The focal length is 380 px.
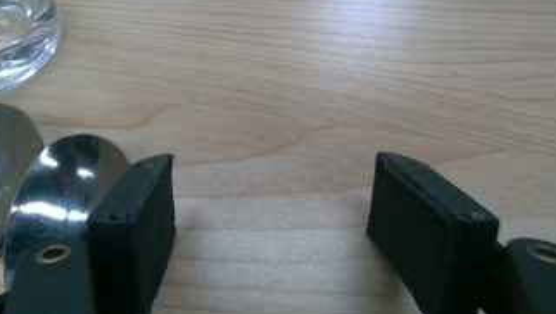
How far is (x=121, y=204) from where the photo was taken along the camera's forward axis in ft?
0.222

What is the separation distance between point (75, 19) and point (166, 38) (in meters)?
0.045

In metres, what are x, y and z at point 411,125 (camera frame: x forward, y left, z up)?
(0.130, -0.044, 0.011)

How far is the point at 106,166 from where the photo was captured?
0.315 ft

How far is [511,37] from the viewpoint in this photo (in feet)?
0.503

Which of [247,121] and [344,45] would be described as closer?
[247,121]

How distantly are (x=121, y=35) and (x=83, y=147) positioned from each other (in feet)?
0.239

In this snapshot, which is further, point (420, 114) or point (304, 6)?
point (304, 6)

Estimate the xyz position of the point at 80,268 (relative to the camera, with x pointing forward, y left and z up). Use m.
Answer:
(0.057, 0.032, -0.018)

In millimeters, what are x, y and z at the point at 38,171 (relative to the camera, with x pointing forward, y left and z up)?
(95, 64, -4)

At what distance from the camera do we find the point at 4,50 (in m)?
0.131

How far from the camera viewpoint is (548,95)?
0.138 m

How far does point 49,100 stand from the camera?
13.2cm

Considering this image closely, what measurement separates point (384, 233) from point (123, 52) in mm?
119

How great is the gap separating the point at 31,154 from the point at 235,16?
9.7 cm

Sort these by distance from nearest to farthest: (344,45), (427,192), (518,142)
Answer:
(427,192), (518,142), (344,45)

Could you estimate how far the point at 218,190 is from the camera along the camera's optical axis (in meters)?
0.115

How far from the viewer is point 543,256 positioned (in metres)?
0.068

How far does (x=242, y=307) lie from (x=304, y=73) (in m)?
0.086

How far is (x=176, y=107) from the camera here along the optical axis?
5.19 inches

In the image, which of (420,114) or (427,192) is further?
(420,114)

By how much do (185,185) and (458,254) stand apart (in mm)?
77

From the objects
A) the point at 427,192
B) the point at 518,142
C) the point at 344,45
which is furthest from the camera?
the point at 344,45
